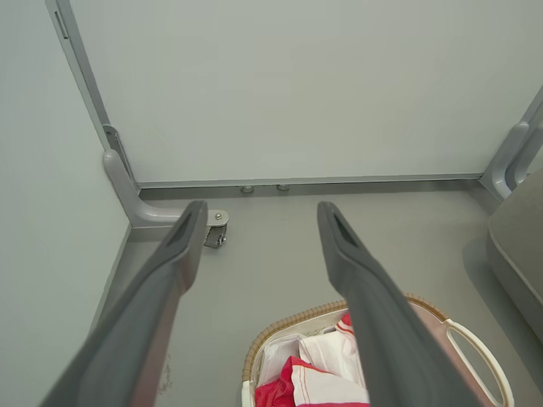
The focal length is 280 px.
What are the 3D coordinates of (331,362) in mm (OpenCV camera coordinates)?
(80, 210, 372)

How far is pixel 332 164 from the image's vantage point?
2.261ft

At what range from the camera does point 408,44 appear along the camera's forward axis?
1.677 ft

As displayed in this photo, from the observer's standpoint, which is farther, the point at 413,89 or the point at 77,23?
the point at 413,89

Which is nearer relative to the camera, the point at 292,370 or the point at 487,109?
the point at 292,370

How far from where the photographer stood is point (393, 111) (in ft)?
1.99

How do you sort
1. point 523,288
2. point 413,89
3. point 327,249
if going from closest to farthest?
point 327,249
point 523,288
point 413,89

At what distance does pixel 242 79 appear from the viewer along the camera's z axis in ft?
1.70

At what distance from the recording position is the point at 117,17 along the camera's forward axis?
0.42 meters

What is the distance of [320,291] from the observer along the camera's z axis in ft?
1.89

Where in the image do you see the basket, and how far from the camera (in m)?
[288,324], 0.377 m

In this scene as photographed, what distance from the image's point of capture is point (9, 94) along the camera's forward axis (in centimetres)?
25.6

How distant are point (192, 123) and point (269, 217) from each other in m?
0.30

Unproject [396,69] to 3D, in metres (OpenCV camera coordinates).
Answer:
(0.246, -0.264, 0.541)

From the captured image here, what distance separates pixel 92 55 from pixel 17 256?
36.9cm

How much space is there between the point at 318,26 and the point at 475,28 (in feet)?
0.98

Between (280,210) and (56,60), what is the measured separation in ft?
1.80

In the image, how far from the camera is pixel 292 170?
0.69 meters
